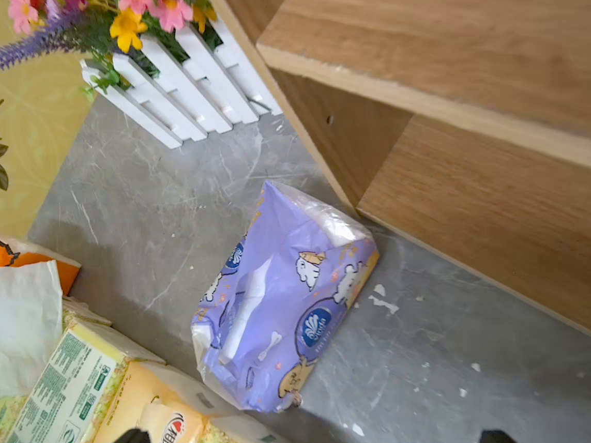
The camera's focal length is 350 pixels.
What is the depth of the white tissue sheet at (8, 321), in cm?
30.7
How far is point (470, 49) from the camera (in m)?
0.110
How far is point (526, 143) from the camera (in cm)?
10.1
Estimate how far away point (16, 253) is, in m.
0.373
